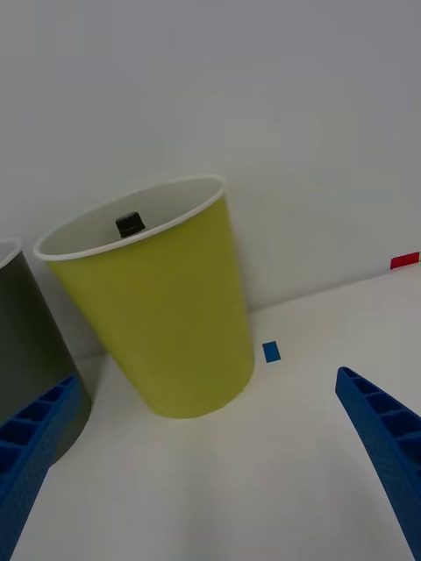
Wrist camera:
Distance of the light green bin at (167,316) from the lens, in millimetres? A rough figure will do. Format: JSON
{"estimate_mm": 321}
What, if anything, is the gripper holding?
Nothing
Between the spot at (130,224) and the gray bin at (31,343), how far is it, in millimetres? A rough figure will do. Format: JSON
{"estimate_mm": 173}
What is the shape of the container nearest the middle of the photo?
It is round and open at the top, with sides that taper towards the base.
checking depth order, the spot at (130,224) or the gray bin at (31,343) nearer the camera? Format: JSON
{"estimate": "gray bin"}
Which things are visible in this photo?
The photo shows a yellow-green container with a small black object at its opening, part of a dark grey container, a small blue piece, a red piece and two blue gripper fingers on a white surface.
